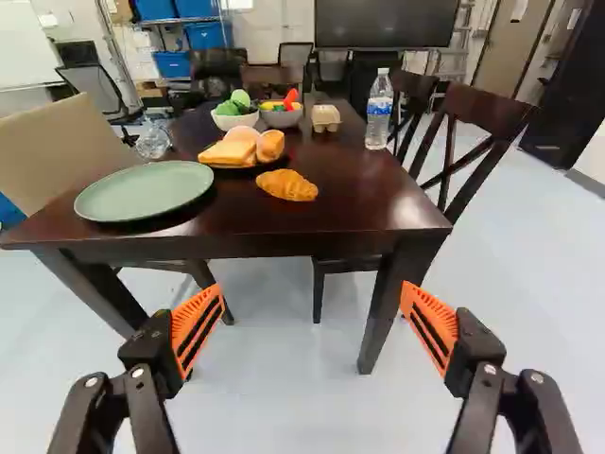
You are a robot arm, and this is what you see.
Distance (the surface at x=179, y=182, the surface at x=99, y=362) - 90.0 cm
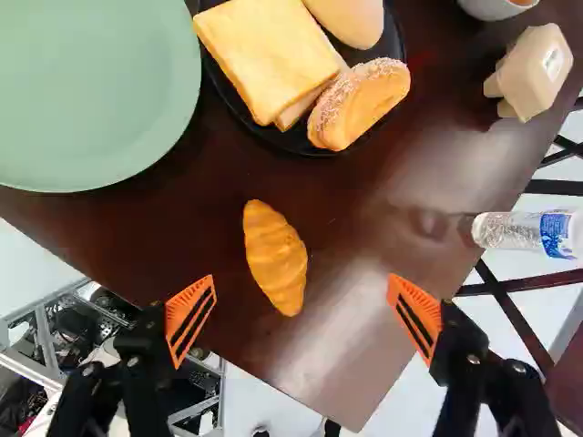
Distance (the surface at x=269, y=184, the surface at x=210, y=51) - 14.2 cm
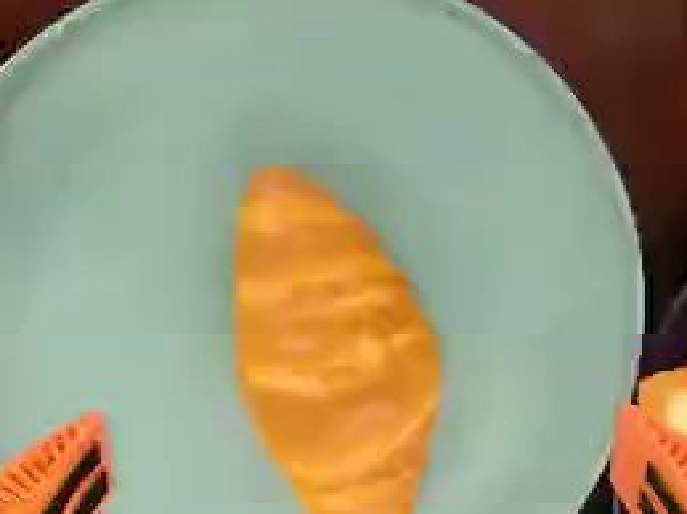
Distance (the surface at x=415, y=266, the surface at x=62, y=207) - 12.3 cm
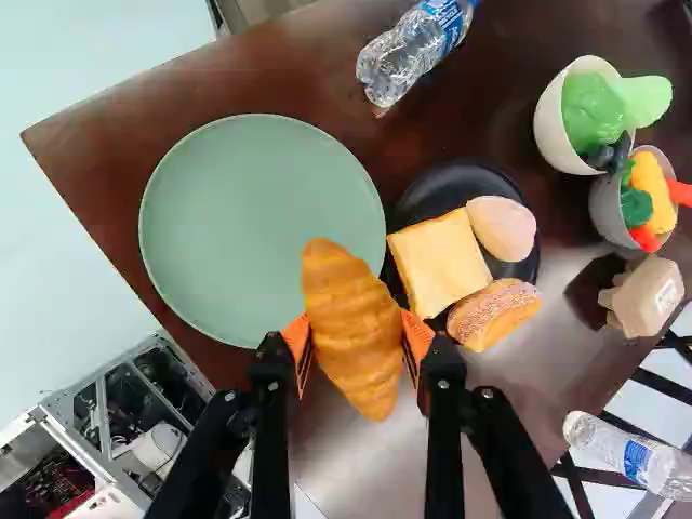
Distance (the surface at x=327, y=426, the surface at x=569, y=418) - 42.6 cm
